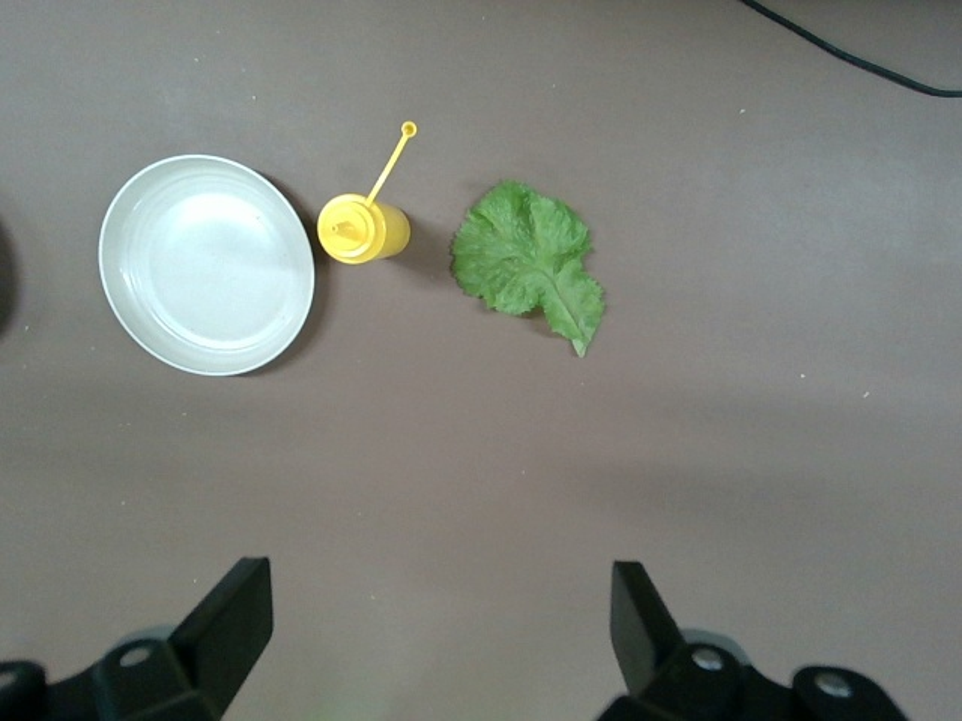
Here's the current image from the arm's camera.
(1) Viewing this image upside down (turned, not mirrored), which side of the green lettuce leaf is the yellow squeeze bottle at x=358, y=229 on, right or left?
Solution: right
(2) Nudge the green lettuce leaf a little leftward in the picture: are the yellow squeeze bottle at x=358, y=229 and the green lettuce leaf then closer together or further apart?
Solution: closer together
